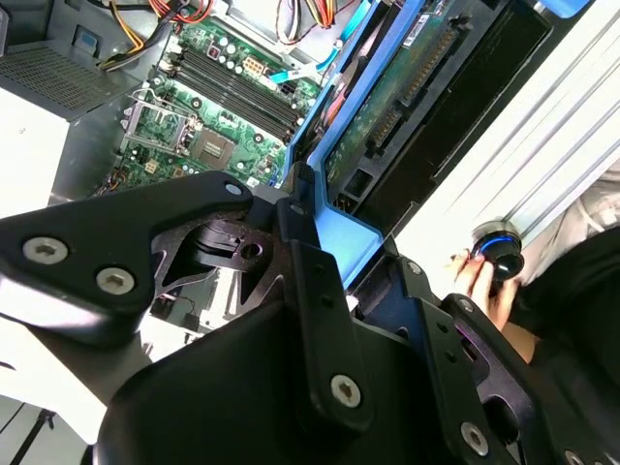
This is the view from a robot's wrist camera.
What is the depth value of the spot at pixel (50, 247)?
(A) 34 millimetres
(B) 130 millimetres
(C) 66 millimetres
(C)
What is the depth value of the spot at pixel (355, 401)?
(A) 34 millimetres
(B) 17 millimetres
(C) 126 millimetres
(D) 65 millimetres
(D)
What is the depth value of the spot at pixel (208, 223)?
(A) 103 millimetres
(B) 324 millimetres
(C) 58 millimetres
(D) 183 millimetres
(A)
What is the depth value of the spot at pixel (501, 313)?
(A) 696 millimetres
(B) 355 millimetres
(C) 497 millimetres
(C)
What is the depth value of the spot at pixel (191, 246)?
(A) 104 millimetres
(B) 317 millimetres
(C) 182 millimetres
(A)
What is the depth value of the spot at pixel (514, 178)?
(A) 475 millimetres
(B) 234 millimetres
(A)
